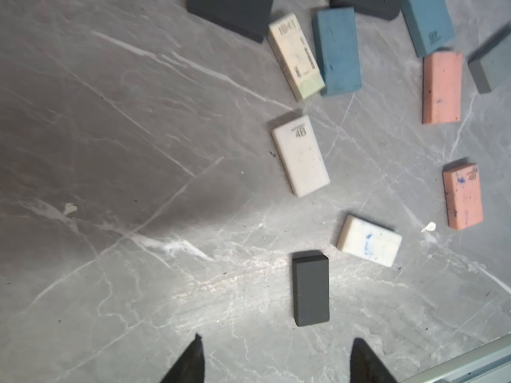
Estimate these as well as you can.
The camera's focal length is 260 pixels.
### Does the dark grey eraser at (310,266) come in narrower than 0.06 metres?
yes

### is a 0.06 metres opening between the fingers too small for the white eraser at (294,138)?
no

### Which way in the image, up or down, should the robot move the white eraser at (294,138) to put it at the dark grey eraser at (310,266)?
down

